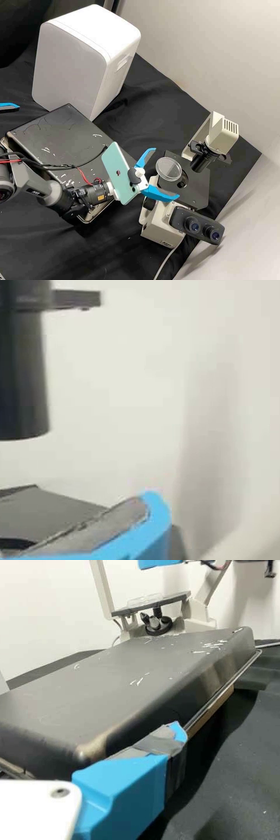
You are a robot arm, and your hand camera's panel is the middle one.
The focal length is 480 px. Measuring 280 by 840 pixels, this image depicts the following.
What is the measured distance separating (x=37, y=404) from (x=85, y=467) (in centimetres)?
28.8

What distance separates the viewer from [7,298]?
24.0cm

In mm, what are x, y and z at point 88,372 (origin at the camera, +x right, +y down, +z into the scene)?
(-54, -51, 514)

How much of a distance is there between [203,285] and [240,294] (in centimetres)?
3.4

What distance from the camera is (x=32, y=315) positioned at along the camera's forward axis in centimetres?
25.5

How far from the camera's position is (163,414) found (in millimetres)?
465

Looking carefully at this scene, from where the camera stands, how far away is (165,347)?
1.477 feet

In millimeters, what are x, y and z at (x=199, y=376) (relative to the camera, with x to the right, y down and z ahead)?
(50, -37, 431)

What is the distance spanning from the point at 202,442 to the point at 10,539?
7.67 inches

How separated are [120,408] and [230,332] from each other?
0.144 m

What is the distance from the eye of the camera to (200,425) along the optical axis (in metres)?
0.439

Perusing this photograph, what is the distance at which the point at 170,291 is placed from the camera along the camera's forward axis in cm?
43.4

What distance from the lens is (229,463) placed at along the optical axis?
0.424 meters

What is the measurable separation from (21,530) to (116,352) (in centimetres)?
21.9

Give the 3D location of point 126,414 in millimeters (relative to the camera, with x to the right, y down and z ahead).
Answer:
(-14, -6, 496)

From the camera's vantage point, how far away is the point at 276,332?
38.0cm

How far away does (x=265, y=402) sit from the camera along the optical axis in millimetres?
393

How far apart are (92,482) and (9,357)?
0.308m
